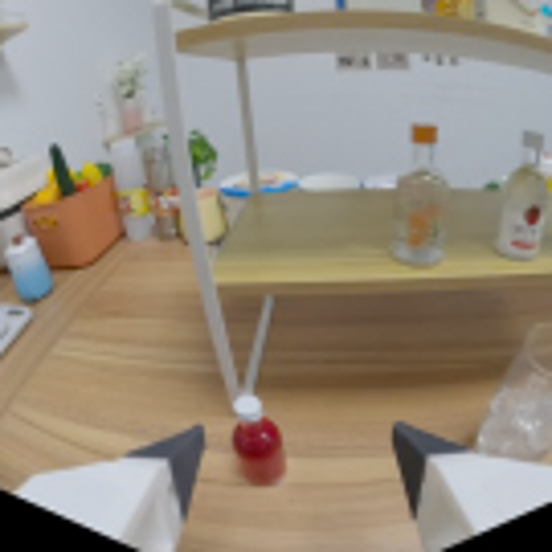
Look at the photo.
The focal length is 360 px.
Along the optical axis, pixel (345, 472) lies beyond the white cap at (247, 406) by 42 mm.
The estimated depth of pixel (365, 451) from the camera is 283 mm.
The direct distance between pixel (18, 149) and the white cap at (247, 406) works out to 1032 mm.
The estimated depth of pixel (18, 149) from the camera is 790 mm.
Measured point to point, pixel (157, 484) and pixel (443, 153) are 2154 mm apart.
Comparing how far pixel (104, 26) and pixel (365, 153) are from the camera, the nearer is pixel (104, 26).
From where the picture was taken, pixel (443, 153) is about 1828 mm away.
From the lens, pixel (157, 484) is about 85 mm away.
